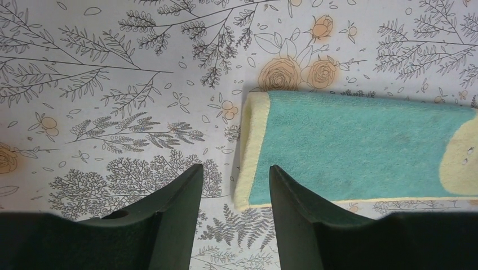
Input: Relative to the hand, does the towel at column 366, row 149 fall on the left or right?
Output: right
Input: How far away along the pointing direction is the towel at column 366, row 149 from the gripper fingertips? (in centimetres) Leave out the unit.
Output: 7.8
